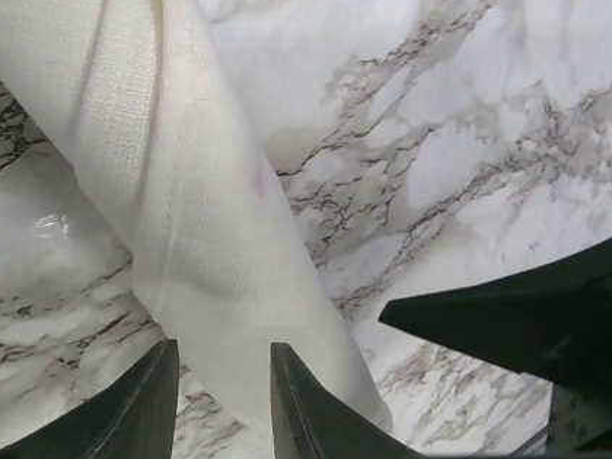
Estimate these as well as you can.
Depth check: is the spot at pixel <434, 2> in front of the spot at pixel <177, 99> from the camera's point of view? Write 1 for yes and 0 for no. 0
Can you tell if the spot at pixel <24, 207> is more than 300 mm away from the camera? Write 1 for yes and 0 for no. 0
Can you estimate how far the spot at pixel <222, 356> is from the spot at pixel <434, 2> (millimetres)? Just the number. 173
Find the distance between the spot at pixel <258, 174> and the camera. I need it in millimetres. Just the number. 172
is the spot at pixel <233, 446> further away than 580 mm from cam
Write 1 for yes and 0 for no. 0
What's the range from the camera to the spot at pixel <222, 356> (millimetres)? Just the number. 200
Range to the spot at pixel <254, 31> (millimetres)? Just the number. 196
